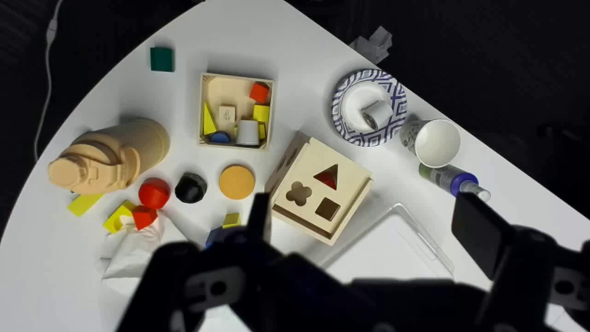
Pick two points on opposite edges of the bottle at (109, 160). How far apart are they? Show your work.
Actual span ≈ 8.9 cm
Edges: (100, 129), (119, 190)
Apparent span = √((119 - 100)² + (190 - 129)²) = 64 px
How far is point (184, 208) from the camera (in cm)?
71.2
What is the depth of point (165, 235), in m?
0.691
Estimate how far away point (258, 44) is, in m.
0.651
